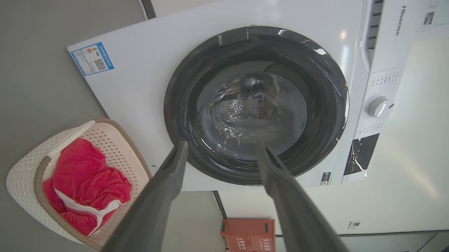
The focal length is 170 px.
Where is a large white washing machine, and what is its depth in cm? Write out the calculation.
Location: (231, 74)
Endpoints: (97, 98), (396, 90)
Apparent span = sqrt((396 - 97)^2 + (98 - 90)^2) = 299 px
True span ≈ 90.3 cm
Distance = focal length * true span / apparent span = 170 * 90.3 / 299 = 51.3 cm
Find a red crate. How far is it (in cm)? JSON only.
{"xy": [248, 233], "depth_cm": 206.9}
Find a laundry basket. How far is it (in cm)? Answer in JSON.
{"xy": [100, 130], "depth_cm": 46.1}
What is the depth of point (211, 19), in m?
0.40
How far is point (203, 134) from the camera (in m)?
0.58
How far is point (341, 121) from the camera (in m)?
0.49
